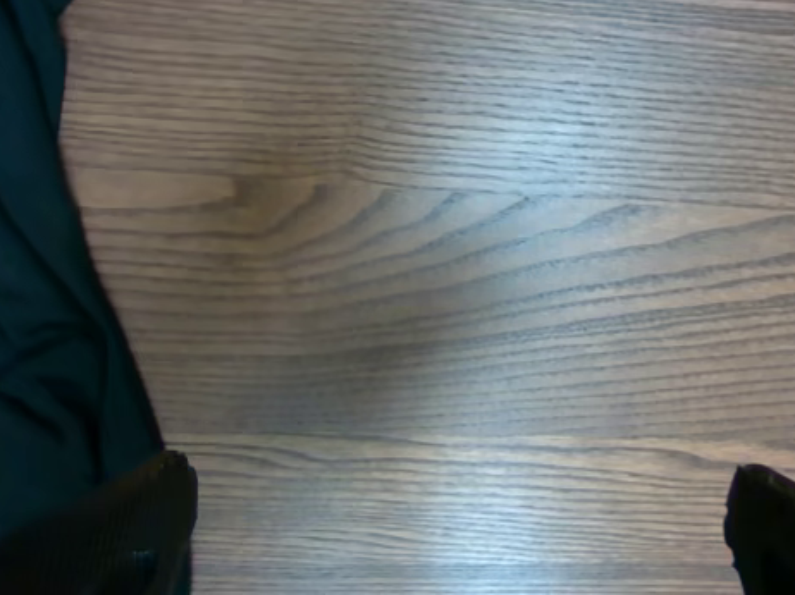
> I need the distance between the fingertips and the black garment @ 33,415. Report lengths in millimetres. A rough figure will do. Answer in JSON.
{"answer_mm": 248}
